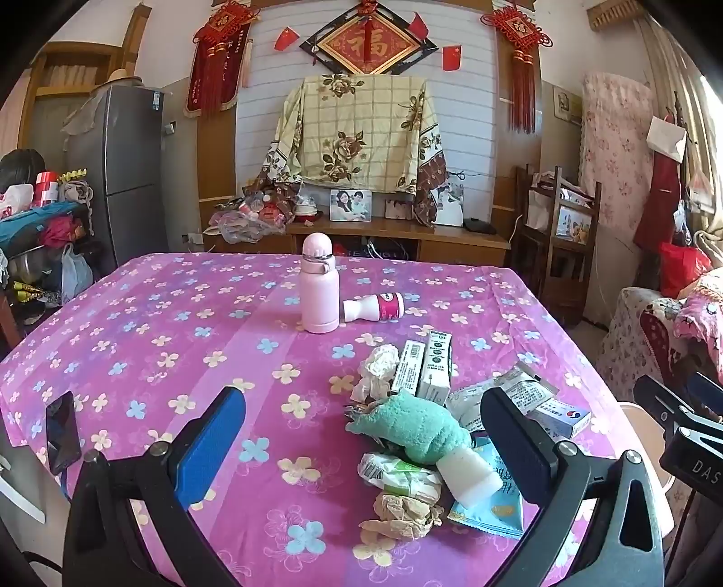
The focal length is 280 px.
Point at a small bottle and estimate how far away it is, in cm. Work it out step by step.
Location: (382, 306)
Endpoints: (343, 310), (403, 304)
Apparent size = √((403 − 343)² + (310 − 304)²) = 60 px
Real size ≈ 10.9 cm
Distance = focal length × real size ÷ apparent size = 280 × 10.9 ÷ 60 = 50.9 cm
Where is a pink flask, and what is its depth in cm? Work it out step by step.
Location: (320, 276)
Endpoints: (318, 232), (320, 333)
Apparent size = √((320 − 318)² + (333 − 232)²) = 101 px
Real size ≈ 17.0 cm
Distance = focal length × real size ÷ apparent size = 280 × 17.0 ÷ 101 = 47.1 cm
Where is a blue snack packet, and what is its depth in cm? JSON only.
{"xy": [498, 514], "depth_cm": 17.9}
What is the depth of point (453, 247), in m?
1.48
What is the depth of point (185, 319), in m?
0.50
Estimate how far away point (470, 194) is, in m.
1.61
